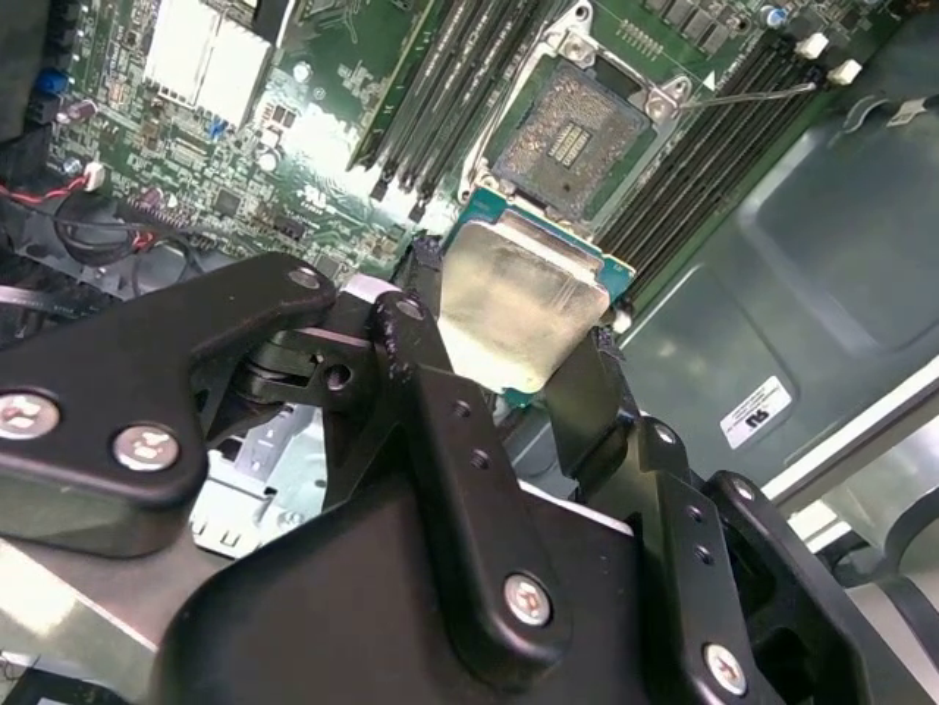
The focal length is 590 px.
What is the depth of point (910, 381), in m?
0.168
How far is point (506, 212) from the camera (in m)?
0.135
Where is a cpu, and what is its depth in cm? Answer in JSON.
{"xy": [521, 301], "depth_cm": 14.5}
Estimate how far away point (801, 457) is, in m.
0.188
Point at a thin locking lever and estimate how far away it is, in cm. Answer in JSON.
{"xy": [748, 96], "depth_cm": 25.4}
